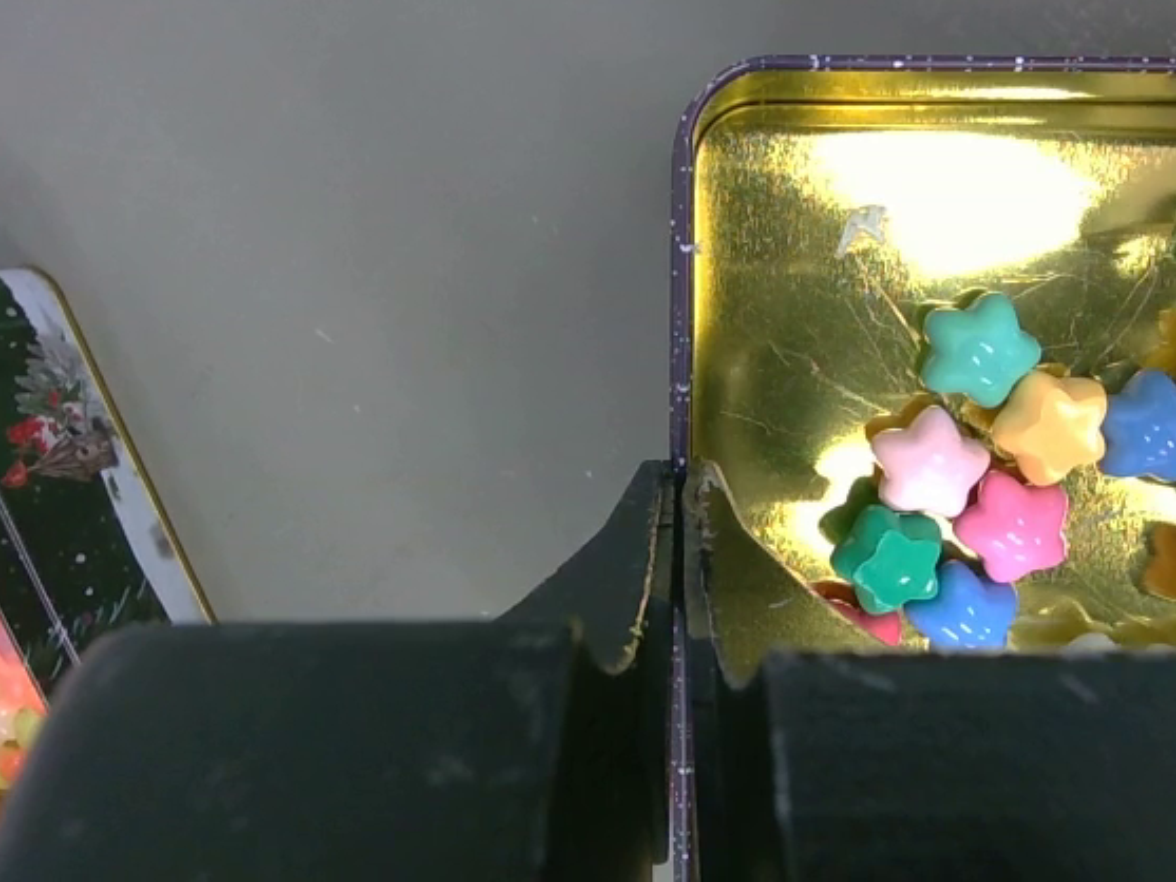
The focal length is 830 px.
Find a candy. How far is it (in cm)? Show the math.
Location: (1048, 431)
Opposite edges: (1016, 463), (1097, 382)
Span in pixels = √((1097 - 1016)² + (463 - 382)²) = 115 px
Real span ≈ 2.3 cm
Distance from the camera = focal length × real span / span in pixels = 830 × 2.3 / 115 = 16.6 cm
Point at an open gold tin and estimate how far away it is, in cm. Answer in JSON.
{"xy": [835, 294], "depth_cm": 17.5}
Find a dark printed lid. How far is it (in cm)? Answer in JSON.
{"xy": [74, 480], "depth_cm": 24.6}
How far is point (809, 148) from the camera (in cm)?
16.9
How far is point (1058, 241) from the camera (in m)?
0.169
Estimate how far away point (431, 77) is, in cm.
21.8
